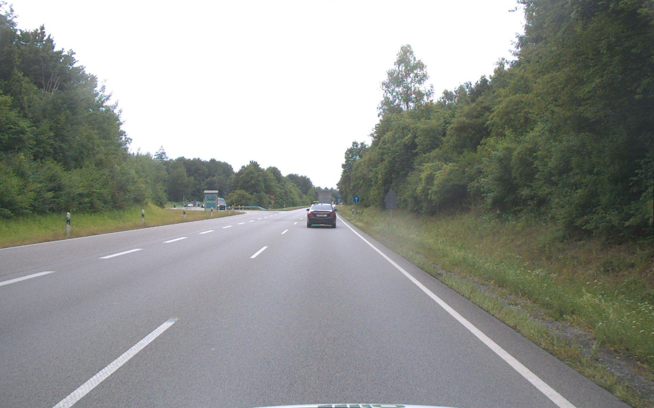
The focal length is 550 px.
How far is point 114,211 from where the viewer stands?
3943 cm

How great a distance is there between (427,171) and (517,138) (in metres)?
10.2

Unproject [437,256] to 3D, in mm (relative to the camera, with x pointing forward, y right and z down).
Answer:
(16617, 3182, 1606)

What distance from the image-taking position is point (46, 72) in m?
52.3

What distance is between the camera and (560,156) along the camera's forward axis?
657 inches

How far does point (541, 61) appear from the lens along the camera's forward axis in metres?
15.0

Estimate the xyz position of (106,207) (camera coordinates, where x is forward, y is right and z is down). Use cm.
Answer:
(3823, -1567, 47)

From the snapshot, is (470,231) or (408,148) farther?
(408,148)

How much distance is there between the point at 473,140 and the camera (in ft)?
104

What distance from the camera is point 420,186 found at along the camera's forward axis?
3408 cm

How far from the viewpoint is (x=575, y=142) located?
15.0 metres

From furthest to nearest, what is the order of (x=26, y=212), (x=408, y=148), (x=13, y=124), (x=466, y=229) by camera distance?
(x=408, y=148), (x=13, y=124), (x=26, y=212), (x=466, y=229)

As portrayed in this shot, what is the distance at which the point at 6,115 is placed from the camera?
98.9 feet

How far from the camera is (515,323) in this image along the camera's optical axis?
7032mm

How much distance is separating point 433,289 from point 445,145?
87.5 ft

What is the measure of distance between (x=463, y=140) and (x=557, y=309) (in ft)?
79.5

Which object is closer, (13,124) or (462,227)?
(462,227)

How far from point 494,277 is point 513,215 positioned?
29.4 feet

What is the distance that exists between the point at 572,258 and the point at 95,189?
32640 millimetres

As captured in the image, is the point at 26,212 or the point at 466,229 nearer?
the point at 466,229

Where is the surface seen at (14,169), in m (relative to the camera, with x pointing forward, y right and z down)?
(28.65, -16.57, -1.56)

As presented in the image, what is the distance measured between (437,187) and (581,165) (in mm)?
15979

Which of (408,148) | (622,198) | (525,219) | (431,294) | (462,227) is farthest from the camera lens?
(408,148)
